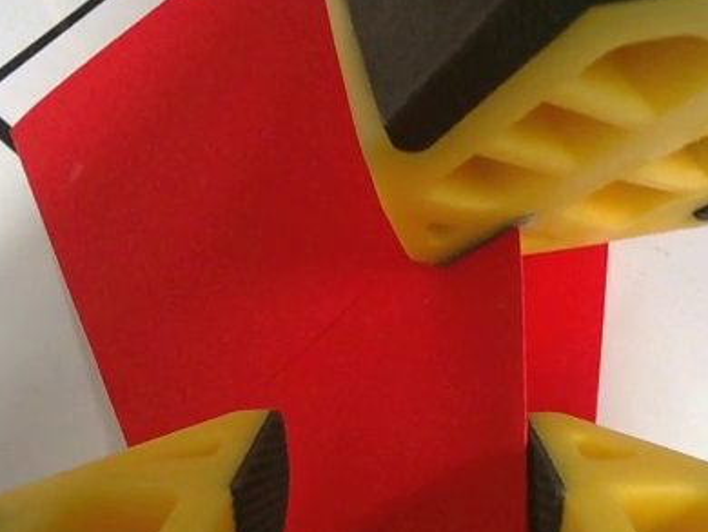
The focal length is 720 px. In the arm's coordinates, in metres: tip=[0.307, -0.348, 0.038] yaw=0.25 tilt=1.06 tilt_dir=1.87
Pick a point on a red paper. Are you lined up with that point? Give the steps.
Red paper: at (240, 278)
Going straight down, the gripper lands at: (414, 491)
Gap right in the picture ≈ -0.032 m
Gap up in the picture ≈ 0.037 m
Picture right, in the arm's axes = (cos(yaw), sin(yaw)) = (cos(0.25), sin(0.25)) = (0.969, 0.247)
Picture up, in the arm's axes = (-sin(yaw), cos(yaw)) = (-0.247, 0.969)
Move = gap right · picture right + gap up · picture up = -0.032 · (0.969, 0.247) + 0.037 · (-0.247, 0.969) = (-0.040, 0.028) m
Goal = tip + move = (0.307, -0.348) + (-0.040, 0.028) = (0.267, -0.320) m
Distance to move = √((-0.040)² + 0.028²) = 0.049 m
Lined up (within 0.02 m)? 0.049 ≥ 0.02, so no
